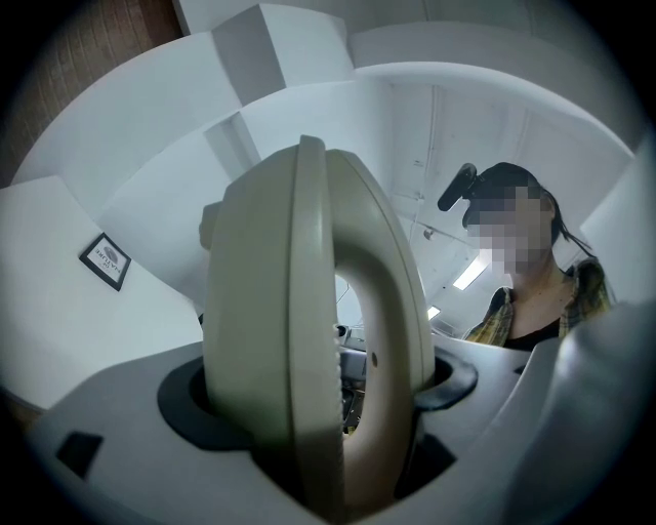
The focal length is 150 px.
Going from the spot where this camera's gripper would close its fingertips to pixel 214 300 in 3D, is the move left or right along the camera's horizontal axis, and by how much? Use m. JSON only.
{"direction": "left", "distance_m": 0.057}

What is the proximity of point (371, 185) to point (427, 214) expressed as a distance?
2.32 metres

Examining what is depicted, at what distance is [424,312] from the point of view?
59 mm

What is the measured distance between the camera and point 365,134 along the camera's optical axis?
1.15m

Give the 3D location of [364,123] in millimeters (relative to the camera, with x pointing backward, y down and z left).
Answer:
(-1066, -1176, -314)

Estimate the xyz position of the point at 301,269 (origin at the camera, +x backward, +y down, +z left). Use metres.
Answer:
(-0.057, 0.004, 0.010)

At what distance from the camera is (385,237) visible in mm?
67

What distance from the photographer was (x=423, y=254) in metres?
2.39

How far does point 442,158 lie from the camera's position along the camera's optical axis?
1.31m

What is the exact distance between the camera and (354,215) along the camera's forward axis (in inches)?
2.72

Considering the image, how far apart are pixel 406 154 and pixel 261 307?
2147 millimetres

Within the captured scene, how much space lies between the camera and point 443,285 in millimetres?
2535

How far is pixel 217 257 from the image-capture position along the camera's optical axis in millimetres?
62

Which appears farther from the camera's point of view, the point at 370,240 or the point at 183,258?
the point at 183,258

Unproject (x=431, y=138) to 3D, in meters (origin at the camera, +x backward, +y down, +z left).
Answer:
(-1.201, -1.268, -1.082)

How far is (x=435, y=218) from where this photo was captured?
182.7 centimetres

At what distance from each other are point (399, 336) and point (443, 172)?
215.8cm

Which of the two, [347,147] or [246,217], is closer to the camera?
[246,217]

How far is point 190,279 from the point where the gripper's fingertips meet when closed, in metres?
1.04

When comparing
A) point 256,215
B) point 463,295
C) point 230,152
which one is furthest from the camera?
point 463,295

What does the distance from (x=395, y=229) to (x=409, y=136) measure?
204.6cm

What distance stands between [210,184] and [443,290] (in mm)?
3639

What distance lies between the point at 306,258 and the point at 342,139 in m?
1.32

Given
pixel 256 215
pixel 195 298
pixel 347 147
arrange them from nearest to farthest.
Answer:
pixel 256 215, pixel 195 298, pixel 347 147

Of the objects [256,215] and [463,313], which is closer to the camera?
[256,215]

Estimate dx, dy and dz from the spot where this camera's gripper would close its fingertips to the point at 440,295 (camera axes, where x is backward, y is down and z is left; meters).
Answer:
(-2.666, 0.710, -2.332)

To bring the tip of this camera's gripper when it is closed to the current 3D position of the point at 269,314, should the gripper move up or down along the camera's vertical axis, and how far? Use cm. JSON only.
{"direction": "up", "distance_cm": 3.3}
